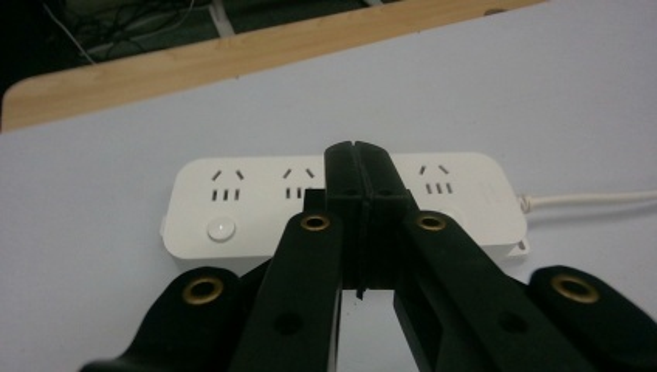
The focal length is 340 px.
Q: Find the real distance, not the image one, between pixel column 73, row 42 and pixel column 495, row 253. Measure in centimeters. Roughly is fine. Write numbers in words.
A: one hundred ninety-six centimetres
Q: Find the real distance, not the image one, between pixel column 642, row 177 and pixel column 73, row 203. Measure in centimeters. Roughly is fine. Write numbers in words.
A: forty-two centimetres
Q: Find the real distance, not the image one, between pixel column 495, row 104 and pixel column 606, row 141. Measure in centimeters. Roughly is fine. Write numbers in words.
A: nine centimetres
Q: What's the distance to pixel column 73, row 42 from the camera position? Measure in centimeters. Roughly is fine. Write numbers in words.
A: one hundred fifty-three centimetres
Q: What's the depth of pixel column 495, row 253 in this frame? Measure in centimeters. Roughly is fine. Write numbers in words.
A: nineteen centimetres
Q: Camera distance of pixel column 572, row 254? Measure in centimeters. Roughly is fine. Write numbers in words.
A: twenty-one centimetres
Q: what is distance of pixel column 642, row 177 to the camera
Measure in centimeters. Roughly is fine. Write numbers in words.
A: twenty-six centimetres
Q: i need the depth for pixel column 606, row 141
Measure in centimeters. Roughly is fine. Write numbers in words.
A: twenty-eight centimetres
